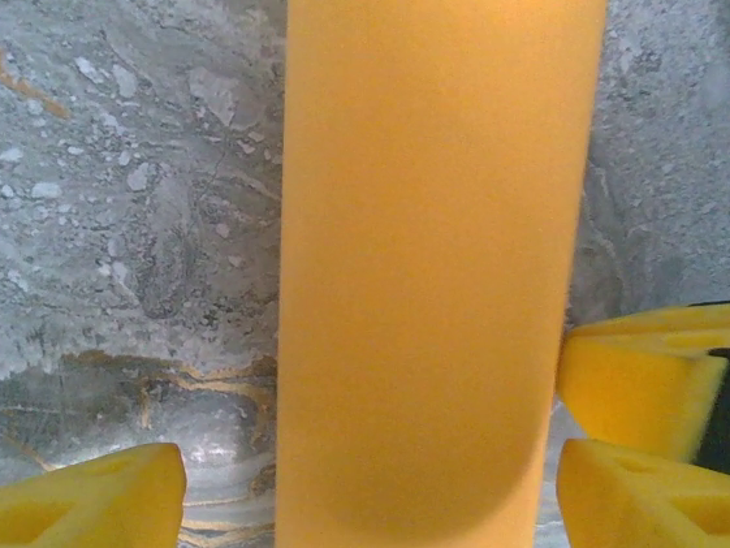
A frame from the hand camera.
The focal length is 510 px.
1. What's the depth to pixel x=357, y=232? In centimetres, please.
About 7.9 cm
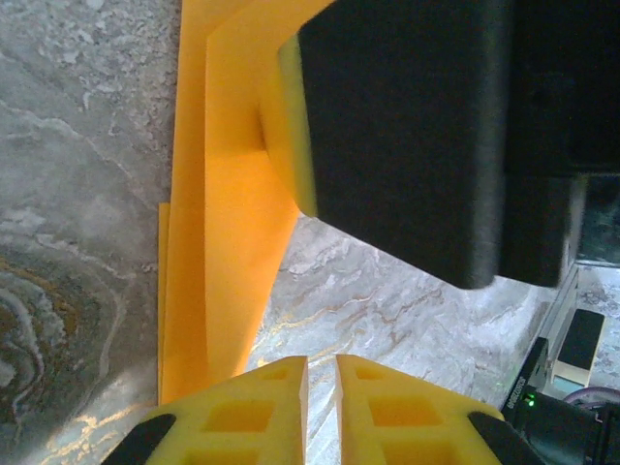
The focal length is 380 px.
2. What's the depth to the orange paper near x=218, y=213? In centimetres, please.
About 10.5 cm
